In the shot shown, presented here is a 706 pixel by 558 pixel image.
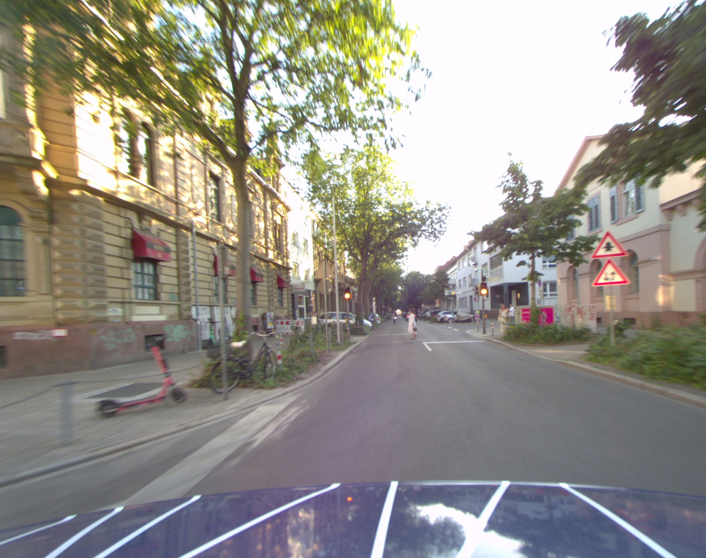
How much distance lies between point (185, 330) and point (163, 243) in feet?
10.8

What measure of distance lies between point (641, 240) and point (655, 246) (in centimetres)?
95

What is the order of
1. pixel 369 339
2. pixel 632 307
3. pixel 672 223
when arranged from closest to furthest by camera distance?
pixel 672 223, pixel 632 307, pixel 369 339

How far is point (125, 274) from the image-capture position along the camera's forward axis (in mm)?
11446

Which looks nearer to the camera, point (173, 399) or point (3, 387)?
point (173, 399)

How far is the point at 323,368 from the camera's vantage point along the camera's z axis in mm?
10060

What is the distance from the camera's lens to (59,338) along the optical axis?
948 cm

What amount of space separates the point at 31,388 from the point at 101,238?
4.43 meters

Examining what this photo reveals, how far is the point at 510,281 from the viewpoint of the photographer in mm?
32611

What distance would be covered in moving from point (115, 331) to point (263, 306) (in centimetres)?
1123

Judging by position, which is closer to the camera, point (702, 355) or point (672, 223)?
point (702, 355)

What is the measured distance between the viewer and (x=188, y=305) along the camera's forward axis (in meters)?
14.1

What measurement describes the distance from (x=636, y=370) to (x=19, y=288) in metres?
14.9

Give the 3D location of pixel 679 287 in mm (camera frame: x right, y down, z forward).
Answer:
(13699, 312, 12115)

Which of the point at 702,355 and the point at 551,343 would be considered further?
the point at 551,343

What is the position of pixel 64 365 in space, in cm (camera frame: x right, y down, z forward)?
(-736, 233, 942)

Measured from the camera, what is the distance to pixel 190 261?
14.8 meters

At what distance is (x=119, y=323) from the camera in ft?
36.2

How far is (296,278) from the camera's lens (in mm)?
29482

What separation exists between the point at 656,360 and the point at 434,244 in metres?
19.3

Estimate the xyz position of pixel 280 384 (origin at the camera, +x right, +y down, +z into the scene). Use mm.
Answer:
(-1590, 2429, 7525)

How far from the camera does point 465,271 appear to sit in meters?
52.5

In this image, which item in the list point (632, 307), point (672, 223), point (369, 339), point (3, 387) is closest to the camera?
point (3, 387)
